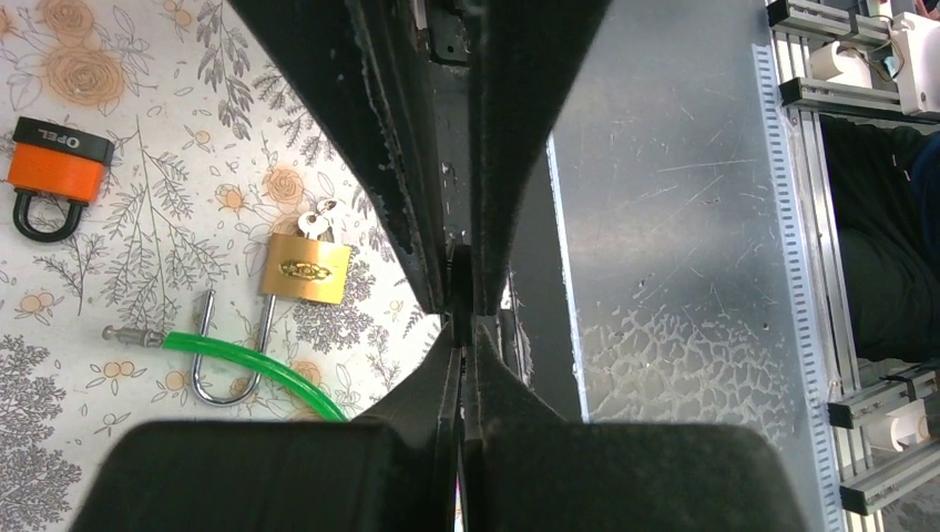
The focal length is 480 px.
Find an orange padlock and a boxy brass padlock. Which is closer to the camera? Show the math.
Orange padlock: at (60, 163), depth: about 29.0 cm
Boxy brass padlock: at (308, 263), depth: about 34.9 cm
Comparison: 29.0 < 34.9
Closer: orange padlock
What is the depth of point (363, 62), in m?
0.059
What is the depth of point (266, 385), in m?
0.345
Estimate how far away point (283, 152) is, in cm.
36.6
